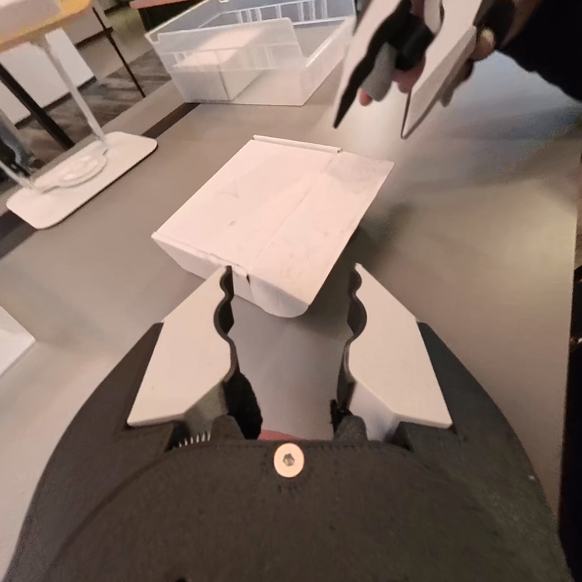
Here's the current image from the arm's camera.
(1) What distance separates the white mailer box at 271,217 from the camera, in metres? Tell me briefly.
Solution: 0.195 metres.
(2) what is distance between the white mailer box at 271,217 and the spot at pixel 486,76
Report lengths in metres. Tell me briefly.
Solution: approx 0.411 metres
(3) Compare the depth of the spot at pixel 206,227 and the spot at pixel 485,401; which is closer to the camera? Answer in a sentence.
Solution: That would be the spot at pixel 485,401.
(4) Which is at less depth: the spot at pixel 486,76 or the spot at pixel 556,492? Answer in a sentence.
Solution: I'd say the spot at pixel 556,492.
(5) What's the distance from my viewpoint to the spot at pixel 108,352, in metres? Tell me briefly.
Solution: Roughly 0.219 metres from the viewpoint.
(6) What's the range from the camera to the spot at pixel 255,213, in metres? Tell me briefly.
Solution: Depth: 0.200 metres.
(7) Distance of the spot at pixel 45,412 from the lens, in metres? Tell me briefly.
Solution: Roughly 0.199 metres from the viewpoint.
